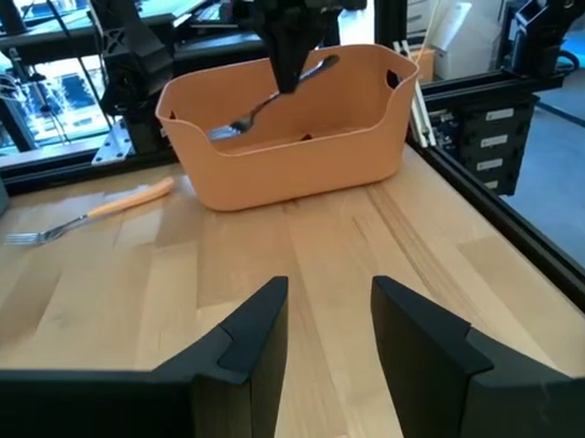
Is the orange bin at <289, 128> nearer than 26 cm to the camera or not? no
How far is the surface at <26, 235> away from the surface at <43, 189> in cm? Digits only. 12.5
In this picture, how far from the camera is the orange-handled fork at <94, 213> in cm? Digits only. 47.4
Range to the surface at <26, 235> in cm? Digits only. 45.8
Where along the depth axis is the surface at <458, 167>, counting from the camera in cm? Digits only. 46.0
